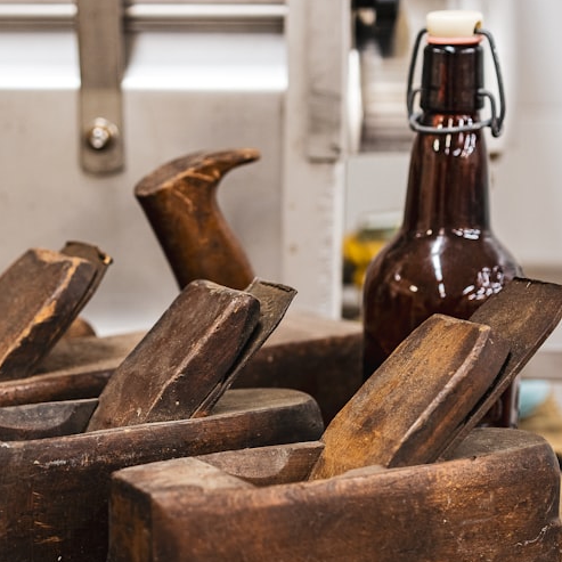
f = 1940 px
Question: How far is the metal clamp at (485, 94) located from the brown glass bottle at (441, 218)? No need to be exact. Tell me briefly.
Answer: approx 3 inches

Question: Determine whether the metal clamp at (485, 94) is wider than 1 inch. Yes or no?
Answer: Yes.

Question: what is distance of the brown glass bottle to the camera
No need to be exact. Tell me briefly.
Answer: The brown glass bottle sits about 45 inches away.

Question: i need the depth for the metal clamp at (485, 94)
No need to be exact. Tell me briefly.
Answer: 45 inches.

